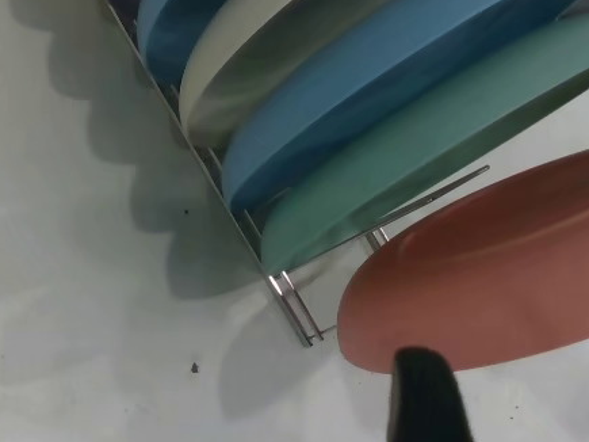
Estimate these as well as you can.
Do you think point (x=125, y=35) or point (x=271, y=126) is closer to the camera? Reply in plain English. Between point (x=125, y=35) and point (x=271, y=126), the lens is nearest to point (x=271, y=126).
Do you think point (x=344, y=187) or point (x=60, y=179) is closer to the camera? Reply in plain English. Between point (x=344, y=187) and point (x=60, y=179), the lens is nearest to point (x=344, y=187).
Say the depth of point (x=238, y=301). Reply in plain English. Point (x=238, y=301) lies at roughly 41.5 cm from the camera.
How much distance separates the camera from point (x=256, y=407)? Reply in plain English. The image puts point (x=256, y=407) at a depth of 40.0 cm.
From this vantage point, how far off is point (x=159, y=342)? Reply in plain English. Point (x=159, y=342) sits 37.9 cm from the camera.
I need the actual distance from point (x=60, y=179) to point (x=256, y=407), not the on-screen one. Reply in plain English. As the crow flies, point (x=60, y=179) to point (x=256, y=407) is 14.2 cm.
From point (x=125, y=35), how far is point (x=344, y=187)? Reply in plain English. Straight-line distance, point (x=125, y=35) to point (x=344, y=187): 17.8 cm.
